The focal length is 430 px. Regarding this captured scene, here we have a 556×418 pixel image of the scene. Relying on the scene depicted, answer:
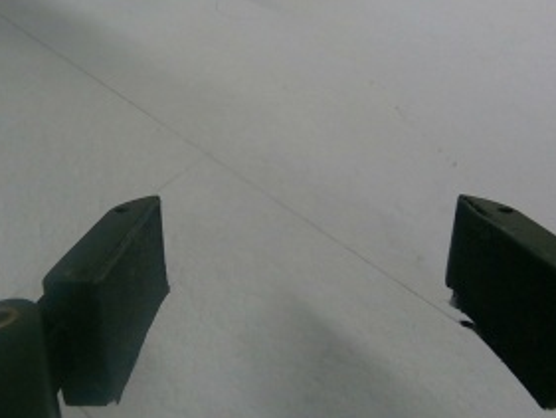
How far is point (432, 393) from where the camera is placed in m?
0.129

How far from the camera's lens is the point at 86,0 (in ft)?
0.805

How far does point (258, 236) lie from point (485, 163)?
0.113 metres

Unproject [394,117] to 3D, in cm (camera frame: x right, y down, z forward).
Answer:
(5.6, -4.4, 20.8)

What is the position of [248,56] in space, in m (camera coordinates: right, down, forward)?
(-0.016, -0.081, 0.228)

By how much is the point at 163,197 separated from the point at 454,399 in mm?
119

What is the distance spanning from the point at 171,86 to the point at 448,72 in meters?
0.150

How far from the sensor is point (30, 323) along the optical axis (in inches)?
2.42

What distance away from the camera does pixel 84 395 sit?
0.232 feet

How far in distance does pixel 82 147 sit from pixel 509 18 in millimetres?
281

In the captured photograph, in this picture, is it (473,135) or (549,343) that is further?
(473,135)

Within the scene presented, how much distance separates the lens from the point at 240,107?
0.200 metres

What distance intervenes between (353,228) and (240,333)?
0.194 ft

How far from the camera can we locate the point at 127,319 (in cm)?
7.8

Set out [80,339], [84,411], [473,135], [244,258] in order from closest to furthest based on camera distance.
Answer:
[80,339]
[84,411]
[244,258]
[473,135]

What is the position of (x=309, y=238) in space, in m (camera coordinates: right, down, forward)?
(0.012, 0.011, 0.159)

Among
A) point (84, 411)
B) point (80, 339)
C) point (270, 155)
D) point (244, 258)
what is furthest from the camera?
point (270, 155)

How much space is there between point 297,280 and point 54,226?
88 millimetres

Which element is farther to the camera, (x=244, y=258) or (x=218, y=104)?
(x=218, y=104)

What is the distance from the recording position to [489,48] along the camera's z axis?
260 millimetres

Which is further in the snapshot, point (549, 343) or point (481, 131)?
point (481, 131)

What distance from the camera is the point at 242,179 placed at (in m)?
0.173

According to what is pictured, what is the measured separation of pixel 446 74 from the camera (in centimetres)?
23.7
